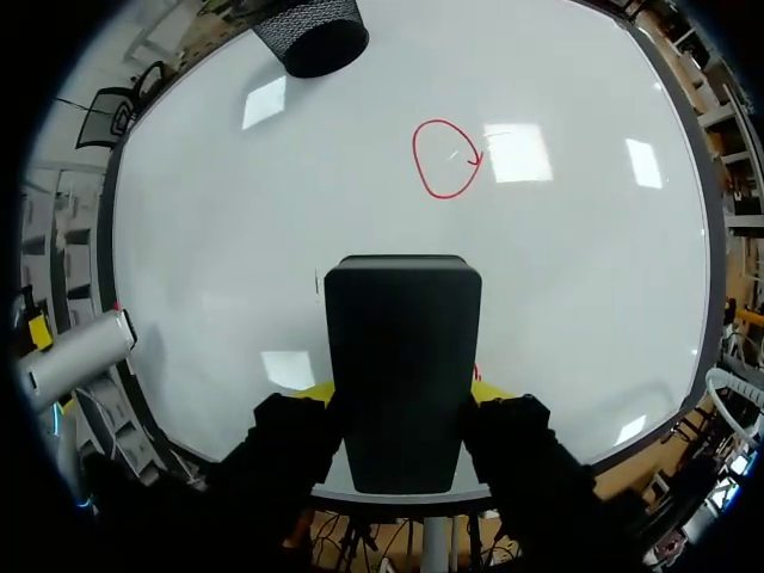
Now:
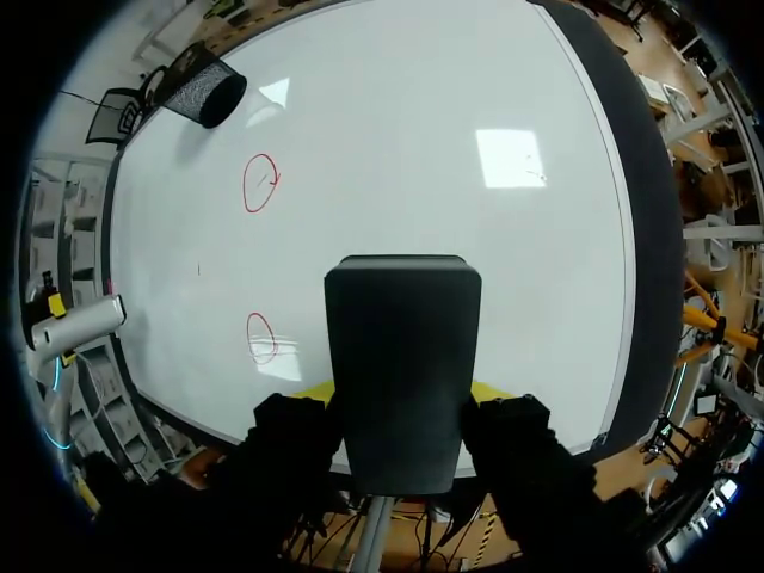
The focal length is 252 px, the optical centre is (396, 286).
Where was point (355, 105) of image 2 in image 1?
[549, 99]
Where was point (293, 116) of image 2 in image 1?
[476, 85]
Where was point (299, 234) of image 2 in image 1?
[523, 235]
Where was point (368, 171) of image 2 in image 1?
[583, 175]
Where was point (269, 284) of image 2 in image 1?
hidden
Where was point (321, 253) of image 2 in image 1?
[551, 260]
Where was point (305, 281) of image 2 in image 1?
[531, 293]
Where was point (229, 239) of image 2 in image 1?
[395, 235]
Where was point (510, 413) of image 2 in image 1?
on the gripper
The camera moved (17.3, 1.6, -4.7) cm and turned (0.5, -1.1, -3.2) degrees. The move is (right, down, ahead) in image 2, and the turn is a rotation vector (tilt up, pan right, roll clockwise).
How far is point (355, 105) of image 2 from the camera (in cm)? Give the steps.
Same point in image 1: (549, 99)
Lens distortion: too large to triangulate
Depth ≈ 18.0 cm
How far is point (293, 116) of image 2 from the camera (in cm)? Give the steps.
Same point in image 1: (476, 85)
Lens distortion: too large to triangulate
Depth ≈ 18.8 cm
